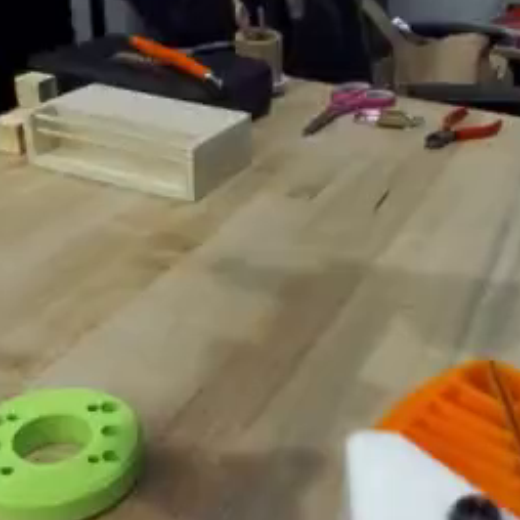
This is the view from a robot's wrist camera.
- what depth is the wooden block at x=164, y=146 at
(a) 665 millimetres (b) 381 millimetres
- a
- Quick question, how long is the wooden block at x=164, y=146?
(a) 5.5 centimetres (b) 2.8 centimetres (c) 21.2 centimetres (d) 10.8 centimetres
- c
